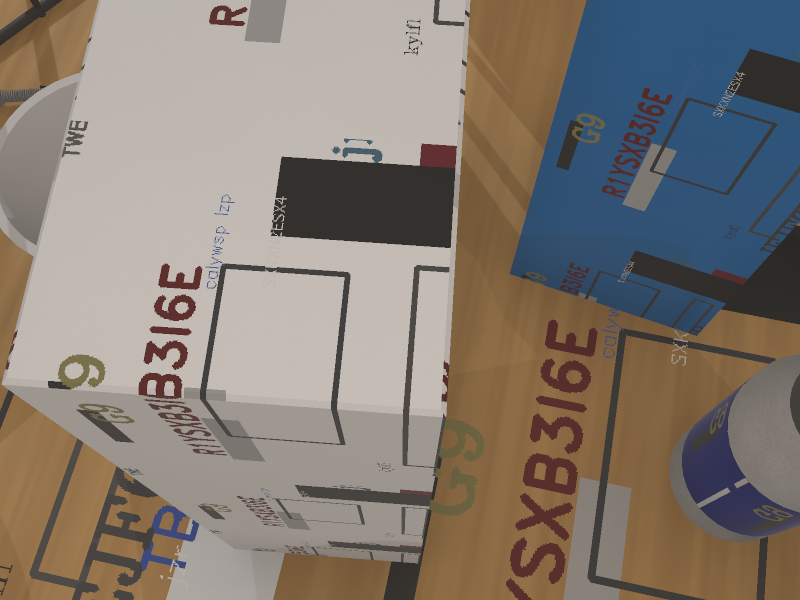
Question: In this picture, how far from the camera is the box at 258,264? No need to be exact. Answer in a sentence.
Answer: In this image, the depth of the box at 258,264 is roughly 130 millimetres.

Question: Quick check: how far is the box at 258,264 from the surface at 97,54? No need to be exact. Answer in a sentence.
Answer: Between the box at 258,264 and the surface at 97,54, the distance is 46 millimetres.

Question: The surface at 97,54 and the surface at 122,464: which of them is farther from the lens? Answer in a sentence.
Answer: In this photo, of the surface at 97,54 and the surface at 122,464, the more distant one is the surface at 122,464.

Question: Taking depth into account, what's the distance between the surface at 721,404 and the surface at 163,89? No need to be exact. Answer in a sentence.
Answer: Taking depth into account, the surface at 721,404 and the surface at 163,89 are 199 millimetres apart.

Question: Quick check: how far is the surface at 165,109 from the surface at 122,464? No need to be exact. Answer in a sentence.
Answer: The real-world distance between the surface at 165,109 and the surface at 122,464 is approximately 72 millimetres.

Question: I'd like to know the distance between the surface at 608,234 and the surface at 210,409. No need to be exact. Answer in a sentence.
Answer: In the real scene, the surface at 608,234 and the surface at 210,409 are separated by 187 millimetres, point to point.

Question: What's the depth to the surface at 165,109? No need to be exact. Answer in a sentence.
Answer: The picture puts the surface at 165,109 at a depth of 140 millimetres.

Question: How far does the surface at 163,89 lie from the point of view of this shot? No need to be exact. Answer in a sentence.
Answer: The camera sees the surface at 163,89 at a depth of 141 millimetres.

